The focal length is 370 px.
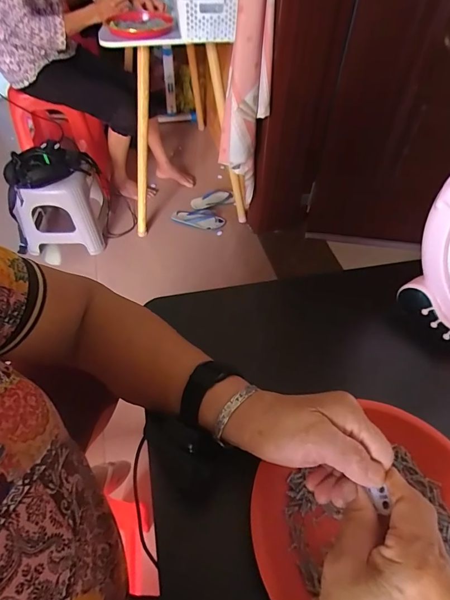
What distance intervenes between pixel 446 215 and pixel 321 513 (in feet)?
1.002

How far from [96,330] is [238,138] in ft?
3.592

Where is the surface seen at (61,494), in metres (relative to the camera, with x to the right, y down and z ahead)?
(-0.123, 0.147, 0.282)

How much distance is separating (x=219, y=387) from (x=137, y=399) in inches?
3.96

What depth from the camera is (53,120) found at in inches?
62.52

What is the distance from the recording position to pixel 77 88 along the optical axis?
1.435 meters

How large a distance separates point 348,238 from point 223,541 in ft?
4.992

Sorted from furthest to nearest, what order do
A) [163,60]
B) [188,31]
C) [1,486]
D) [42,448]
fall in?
[163,60] > [188,31] > [42,448] > [1,486]

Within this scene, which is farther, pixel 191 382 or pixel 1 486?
pixel 191 382

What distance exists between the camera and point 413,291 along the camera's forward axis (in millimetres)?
427

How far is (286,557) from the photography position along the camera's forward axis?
0.947ft

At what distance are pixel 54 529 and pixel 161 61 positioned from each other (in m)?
2.360

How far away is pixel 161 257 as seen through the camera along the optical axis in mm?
1885

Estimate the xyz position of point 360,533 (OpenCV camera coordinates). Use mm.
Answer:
(85, 146, 232)

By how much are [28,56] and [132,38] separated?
0.431 meters

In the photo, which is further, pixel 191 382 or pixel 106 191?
pixel 106 191

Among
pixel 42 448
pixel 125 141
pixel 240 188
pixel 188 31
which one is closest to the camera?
pixel 42 448

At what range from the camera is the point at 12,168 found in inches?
51.30

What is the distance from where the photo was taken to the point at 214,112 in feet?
7.649

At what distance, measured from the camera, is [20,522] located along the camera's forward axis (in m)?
0.238

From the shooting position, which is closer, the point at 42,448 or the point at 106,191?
the point at 42,448

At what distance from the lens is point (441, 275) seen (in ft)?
1.321

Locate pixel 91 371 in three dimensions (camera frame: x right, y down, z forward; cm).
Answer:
(-13.8, 7.4, 38.7)
